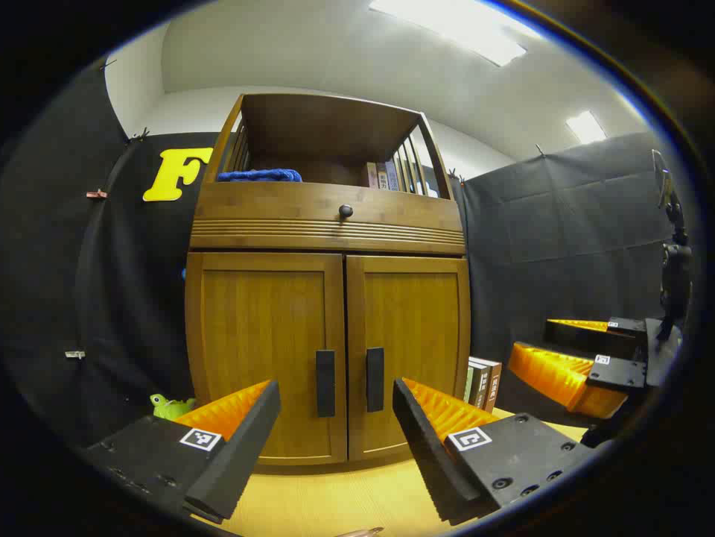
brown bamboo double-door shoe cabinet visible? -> Yes.
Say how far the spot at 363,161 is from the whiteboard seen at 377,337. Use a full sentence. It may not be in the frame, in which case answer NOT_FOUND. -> NOT_FOUND
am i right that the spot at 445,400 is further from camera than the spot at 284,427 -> No.
